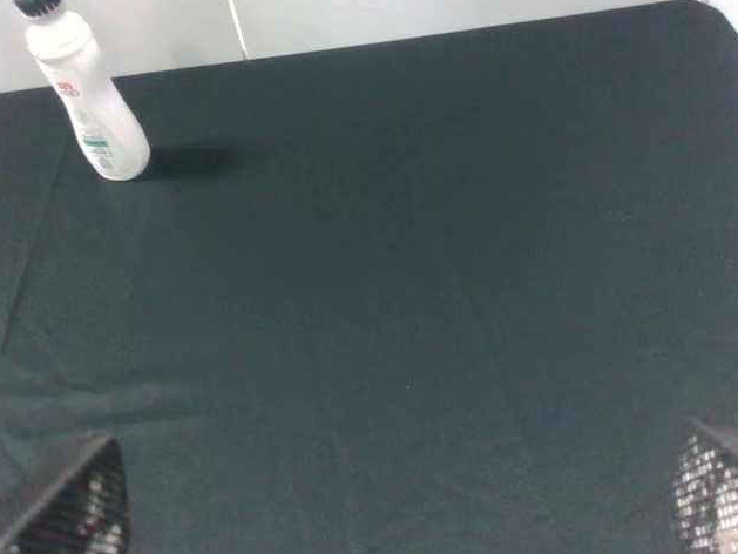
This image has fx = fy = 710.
Quick check: how far is the spot at pixel (557,269) from the white bottle near (87,107) (centimeters)? 34.0 cm
What's the camera depth reading for the spot at pixel (512,41) (centimeters)? 65.1 cm
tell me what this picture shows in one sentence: a white plastic bottle with a dark top stands near the back left of a dark cloth-covered surface, with two textured gripper fingers at the bottom corners.
Let me know the depth of the spot at pixel (557,269). Answer in centimeters. 47.9 cm
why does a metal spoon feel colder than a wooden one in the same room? metal conducts heat away from your hand faster than wood does.
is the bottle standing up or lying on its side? standing upright
The white bottle near (87,107) — depth (centimeters)? 49.9 cm
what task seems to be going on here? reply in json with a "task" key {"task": "possibly reaching for or placing an item on a cloth-covered table"}
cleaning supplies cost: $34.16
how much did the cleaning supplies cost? the cleaning supplies cost $34.16.
